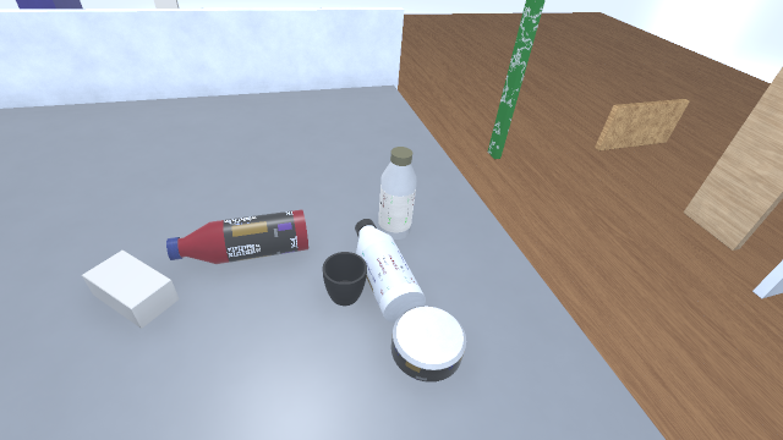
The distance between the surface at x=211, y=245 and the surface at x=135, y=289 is 3.8 in.
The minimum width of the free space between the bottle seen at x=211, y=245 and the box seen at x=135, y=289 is 1.1 in.
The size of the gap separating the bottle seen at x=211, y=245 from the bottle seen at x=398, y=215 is 4.5 in.
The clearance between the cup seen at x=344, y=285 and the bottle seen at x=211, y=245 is 2.3 in.
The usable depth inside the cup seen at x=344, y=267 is 1.8 in.
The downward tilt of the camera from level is 40 deg.
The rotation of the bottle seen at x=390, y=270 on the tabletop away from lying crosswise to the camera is 69 deg.
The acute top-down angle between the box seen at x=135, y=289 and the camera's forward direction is 63 deg.
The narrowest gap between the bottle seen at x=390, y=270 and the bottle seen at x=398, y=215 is 0.6 in.
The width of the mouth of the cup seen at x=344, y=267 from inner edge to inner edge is 2.0 in.
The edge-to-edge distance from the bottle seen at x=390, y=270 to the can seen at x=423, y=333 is 0.2 in.
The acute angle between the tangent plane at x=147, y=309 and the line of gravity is 0 deg.
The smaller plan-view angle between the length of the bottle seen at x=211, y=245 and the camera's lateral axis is 17 deg.
